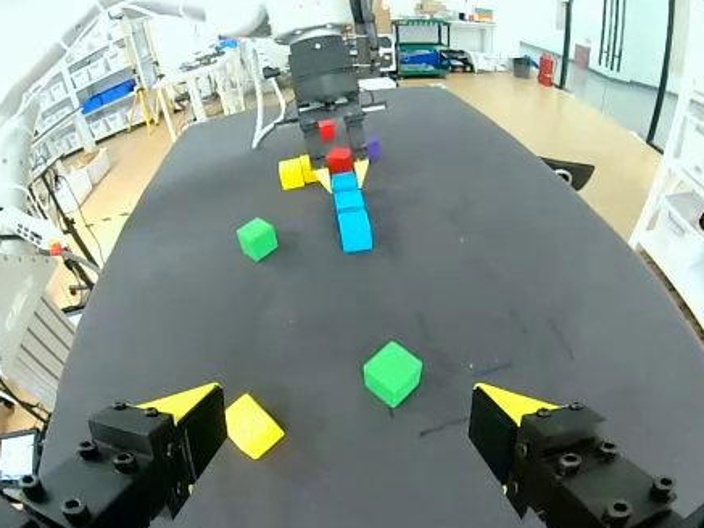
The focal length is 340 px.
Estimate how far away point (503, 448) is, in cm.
8.1
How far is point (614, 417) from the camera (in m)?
0.196
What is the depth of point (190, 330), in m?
0.294
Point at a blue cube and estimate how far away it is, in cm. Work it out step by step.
Location: (355, 226)
Endpoints: (353, 209), (358, 251)
Apparent span = sqrt((358 - 353)^2 + (251 - 209)^2) = 42 px
True span ≈ 4.4 cm
Distance from the camera = focal length * true span / apparent span = 340 * 4.4 / 42 = 35.6 cm
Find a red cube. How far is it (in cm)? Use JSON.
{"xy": [340, 156], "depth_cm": 45.2}
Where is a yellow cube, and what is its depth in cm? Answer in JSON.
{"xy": [255, 430], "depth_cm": 19.5}
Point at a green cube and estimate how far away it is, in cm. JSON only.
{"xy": [393, 369], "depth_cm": 22.3}
